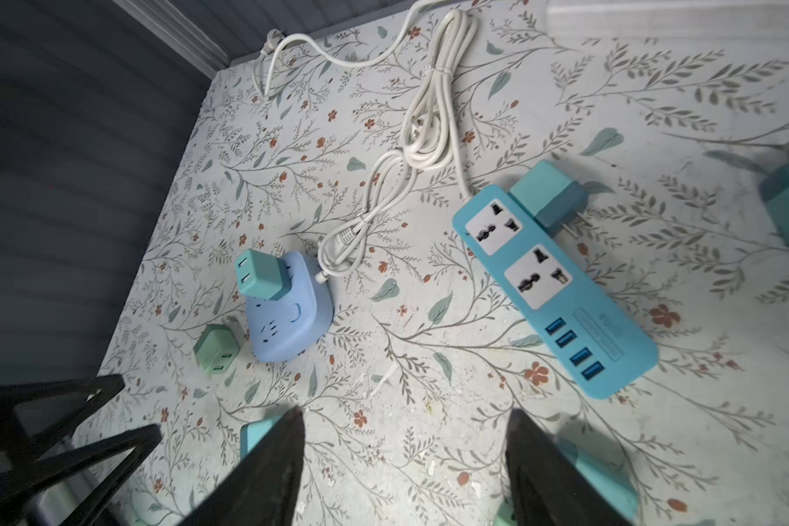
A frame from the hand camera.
[request] If the teal plug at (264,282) stays put and the teal power strip is nudged sideways toward it, is the teal power strip nudged left or right?
A. right B. left
[reply] B.
[request] Suppose you list the objects from nearest to farthest relative to the camera. Is the socket block at (217,347) listed later than the teal power strip?
A. yes B. no
[reply] A.
[request] If I drag the teal power strip straight toward the socket block at (217,347), which way does it move in the image, right or left?
A. left B. right
[reply] A.
[request] Suppose the teal power strip and the teal plug were shifted, keeping their distances from the camera, so it looked straight through both. Which would be in front, the teal power strip or the teal plug?
A. the teal power strip B. the teal plug
[reply] A.
